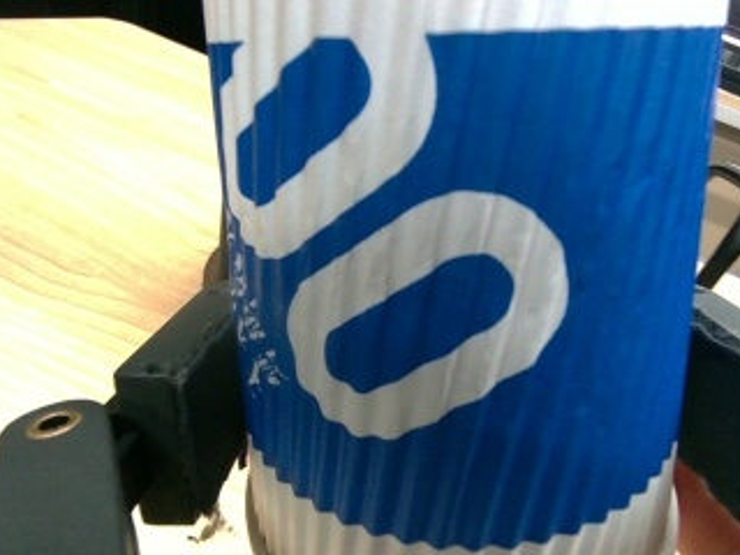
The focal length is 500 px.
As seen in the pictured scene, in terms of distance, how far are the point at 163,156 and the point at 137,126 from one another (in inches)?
1.90

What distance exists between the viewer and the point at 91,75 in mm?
421

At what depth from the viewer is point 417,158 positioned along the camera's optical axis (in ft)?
0.13

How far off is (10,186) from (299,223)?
294 millimetres

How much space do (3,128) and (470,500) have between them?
14.72 inches

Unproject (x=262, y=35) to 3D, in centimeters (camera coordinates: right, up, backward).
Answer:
(-0.9, 2.0, -4.3)

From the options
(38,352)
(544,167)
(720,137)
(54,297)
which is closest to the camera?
(544,167)

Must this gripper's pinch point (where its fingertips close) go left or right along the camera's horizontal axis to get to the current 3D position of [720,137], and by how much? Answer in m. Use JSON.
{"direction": "right", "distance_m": 0.933}

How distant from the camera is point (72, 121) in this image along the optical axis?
1.151 ft

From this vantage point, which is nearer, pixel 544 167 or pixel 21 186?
pixel 544 167

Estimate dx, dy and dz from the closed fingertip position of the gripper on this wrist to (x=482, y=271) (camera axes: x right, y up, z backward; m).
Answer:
(-0.008, 0.007, 0.069)

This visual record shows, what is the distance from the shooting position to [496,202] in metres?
0.04

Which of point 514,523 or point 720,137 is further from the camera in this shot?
point 720,137

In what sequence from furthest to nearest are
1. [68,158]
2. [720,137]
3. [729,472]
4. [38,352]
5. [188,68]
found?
[720,137], [188,68], [68,158], [38,352], [729,472]

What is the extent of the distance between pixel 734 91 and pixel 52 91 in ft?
3.72

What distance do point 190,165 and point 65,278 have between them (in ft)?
0.45

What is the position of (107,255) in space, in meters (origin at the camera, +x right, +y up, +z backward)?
(-0.125, 0.011, -0.250)

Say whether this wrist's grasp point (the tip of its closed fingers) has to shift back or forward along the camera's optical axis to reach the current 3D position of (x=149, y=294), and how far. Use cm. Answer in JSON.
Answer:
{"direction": "forward", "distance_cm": 12.3}

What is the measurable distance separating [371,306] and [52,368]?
0.19m

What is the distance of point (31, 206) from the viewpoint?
0.27 meters

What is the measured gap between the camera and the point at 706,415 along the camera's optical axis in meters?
0.07

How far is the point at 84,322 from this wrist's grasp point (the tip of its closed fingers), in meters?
0.17

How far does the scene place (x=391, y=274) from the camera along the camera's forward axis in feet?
0.14

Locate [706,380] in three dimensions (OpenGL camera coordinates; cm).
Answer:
(5.0, -1.5, -7.0)

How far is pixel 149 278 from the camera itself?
9.57 inches

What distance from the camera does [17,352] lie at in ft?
0.64

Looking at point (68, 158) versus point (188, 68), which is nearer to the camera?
point (68, 158)
